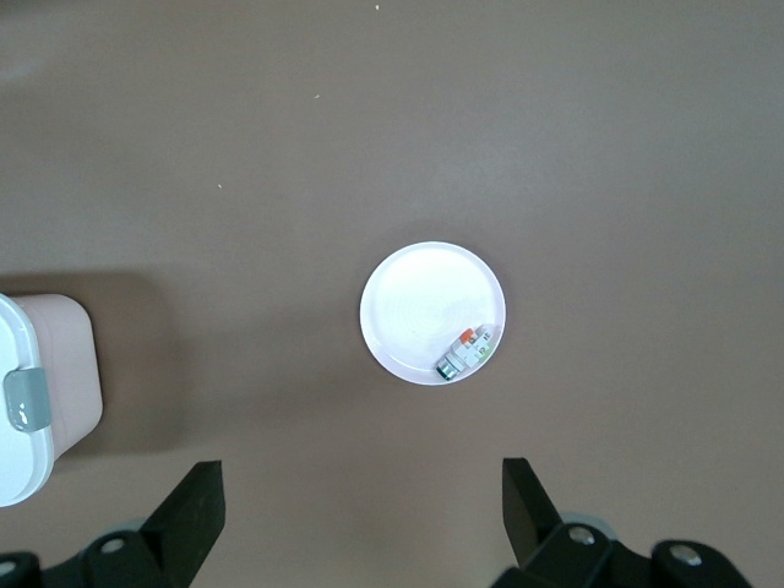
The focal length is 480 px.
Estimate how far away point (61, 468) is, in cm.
65.8
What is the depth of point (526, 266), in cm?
60.7
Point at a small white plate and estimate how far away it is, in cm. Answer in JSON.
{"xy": [431, 290], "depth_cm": 61.2}
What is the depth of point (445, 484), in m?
0.646
